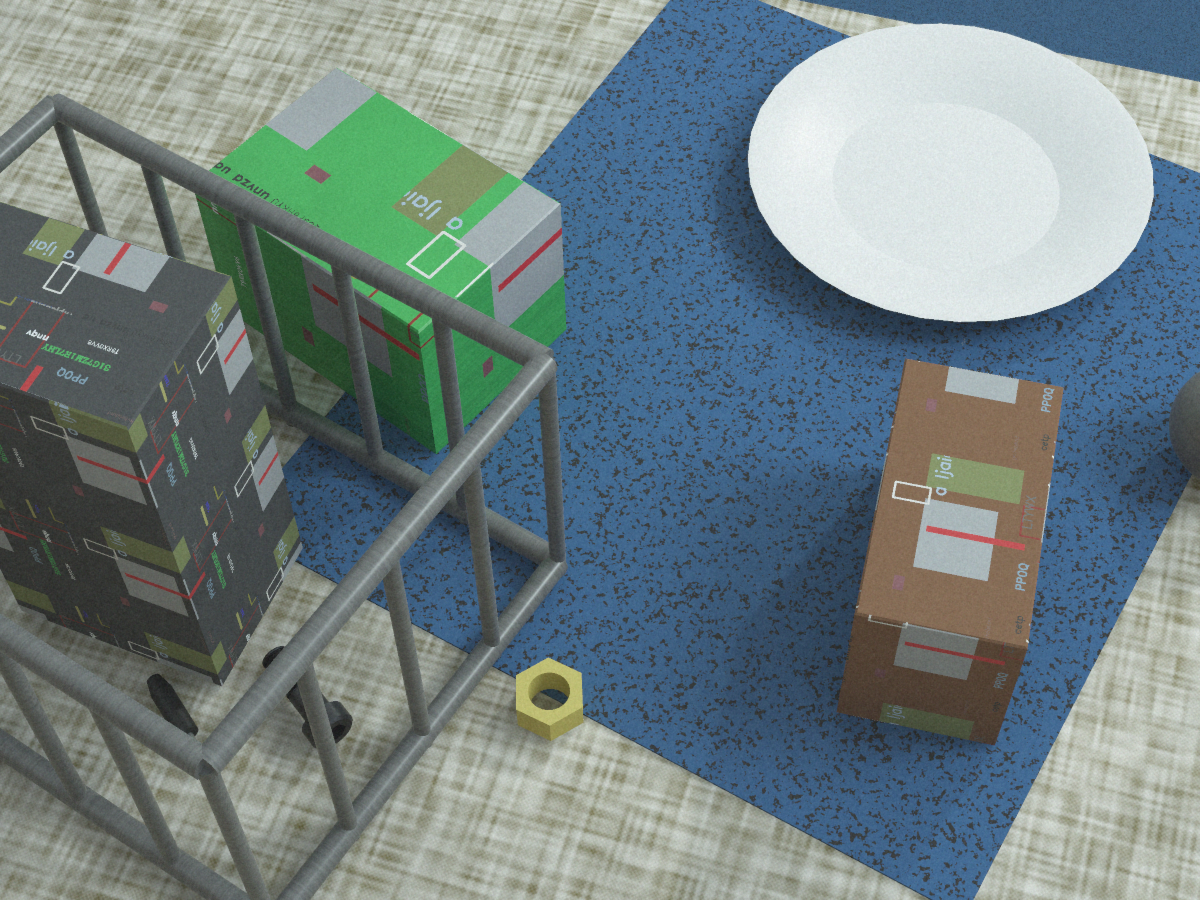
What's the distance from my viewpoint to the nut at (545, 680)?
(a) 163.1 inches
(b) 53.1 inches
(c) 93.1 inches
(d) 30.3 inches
(d) 30.3 inches
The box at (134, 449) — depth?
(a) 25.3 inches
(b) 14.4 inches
(a) 25.3 inches
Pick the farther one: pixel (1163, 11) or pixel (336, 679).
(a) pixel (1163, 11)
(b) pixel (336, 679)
(a) pixel (1163, 11)
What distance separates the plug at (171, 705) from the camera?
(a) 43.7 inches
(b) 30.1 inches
(b) 30.1 inches
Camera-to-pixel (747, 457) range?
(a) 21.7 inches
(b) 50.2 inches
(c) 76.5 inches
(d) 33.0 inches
(d) 33.0 inches
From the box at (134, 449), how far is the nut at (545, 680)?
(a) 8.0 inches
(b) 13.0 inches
(a) 8.0 inches
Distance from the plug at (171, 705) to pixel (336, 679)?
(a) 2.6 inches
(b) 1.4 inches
(a) 2.6 inches
